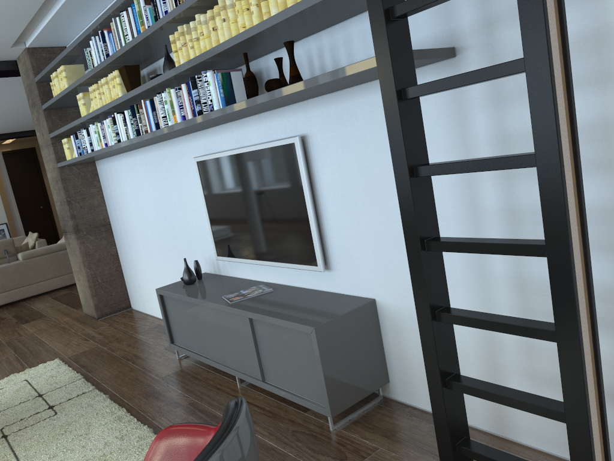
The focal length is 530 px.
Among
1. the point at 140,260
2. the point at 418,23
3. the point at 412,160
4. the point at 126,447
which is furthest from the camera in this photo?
the point at 140,260

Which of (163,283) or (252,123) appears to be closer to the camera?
(252,123)

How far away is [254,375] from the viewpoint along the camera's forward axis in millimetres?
3328

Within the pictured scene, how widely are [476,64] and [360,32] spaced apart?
2.16 feet

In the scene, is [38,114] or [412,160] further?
[38,114]

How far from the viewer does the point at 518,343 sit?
7.57 feet

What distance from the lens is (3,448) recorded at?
3.30 metres

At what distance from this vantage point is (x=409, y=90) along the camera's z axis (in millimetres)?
1801

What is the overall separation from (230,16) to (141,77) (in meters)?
2.01

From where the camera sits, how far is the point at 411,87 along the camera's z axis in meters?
1.79

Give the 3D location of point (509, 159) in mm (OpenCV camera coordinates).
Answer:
(602, -212, 1583)

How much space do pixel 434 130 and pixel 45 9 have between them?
3.93 meters

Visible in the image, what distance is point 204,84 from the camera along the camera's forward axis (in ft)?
10.2

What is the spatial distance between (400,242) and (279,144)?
0.97 metres

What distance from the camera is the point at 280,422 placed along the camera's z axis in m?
3.01

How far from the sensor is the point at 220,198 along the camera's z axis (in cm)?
387

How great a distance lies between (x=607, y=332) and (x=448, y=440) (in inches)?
28.5

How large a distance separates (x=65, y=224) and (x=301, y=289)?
3776 mm

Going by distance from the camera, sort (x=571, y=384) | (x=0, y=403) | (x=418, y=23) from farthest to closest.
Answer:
1. (x=0, y=403)
2. (x=418, y=23)
3. (x=571, y=384)

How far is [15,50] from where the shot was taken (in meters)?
5.52

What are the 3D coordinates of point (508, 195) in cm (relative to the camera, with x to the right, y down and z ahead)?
(82, -14, 217)

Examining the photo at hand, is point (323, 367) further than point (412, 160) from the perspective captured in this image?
Yes

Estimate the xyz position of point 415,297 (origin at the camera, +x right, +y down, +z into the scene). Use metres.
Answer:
(0.40, 0.25, 1.97)
